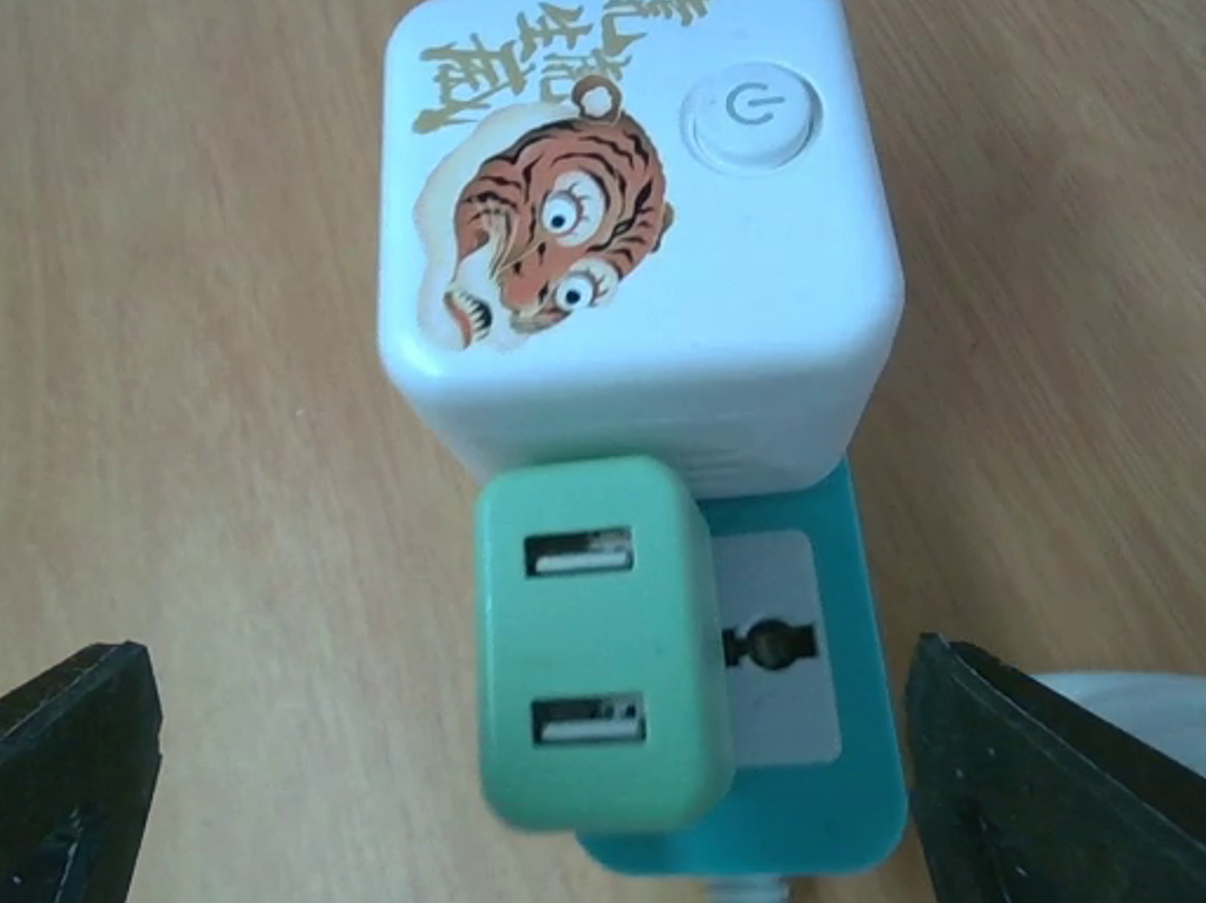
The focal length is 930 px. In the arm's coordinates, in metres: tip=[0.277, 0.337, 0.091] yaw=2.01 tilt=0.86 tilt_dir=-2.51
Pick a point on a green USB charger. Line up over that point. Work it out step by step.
Green USB charger: at (605, 732)
Where the gripper would land: (539, 697)
Offset right in the image: about 0.007 m
Offset up in the image: about -0.003 m
Image right, in the arm's axes = (cos(yaw), sin(yaw)) = (cos(2.01), sin(2.01)) = (-0.425, 0.905)
Image up, in the arm's axes = (-sin(yaw), cos(yaw)) = (-0.905, -0.425)
Move = offset right * image right + offset up * image up = 0.007 * (-0.425, 0.905) + (-0.003) * (-0.905, -0.425) = (0.000, 0.008) m
Target = tip + move = (0.277, 0.337) + (0.000, 0.008) = (0.277, 0.345) m
Length of the move = sqrt(0.000^2 + 0.008^2) = 0.008 m
Lined up to begin with (within 0.02 m)? 0.008 < 0.02, so yes
